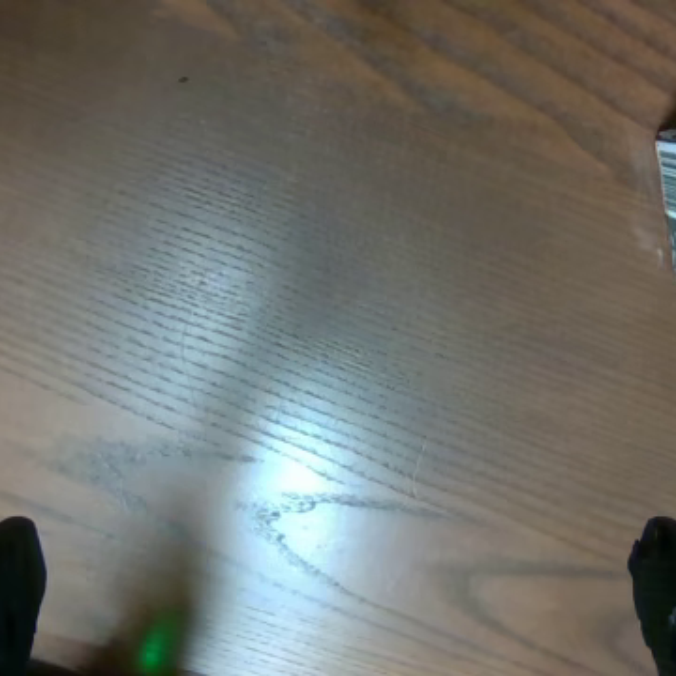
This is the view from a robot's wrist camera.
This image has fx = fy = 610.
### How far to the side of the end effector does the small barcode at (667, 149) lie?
Right 5 inches.

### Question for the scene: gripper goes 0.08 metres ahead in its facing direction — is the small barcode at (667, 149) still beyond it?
Yep.

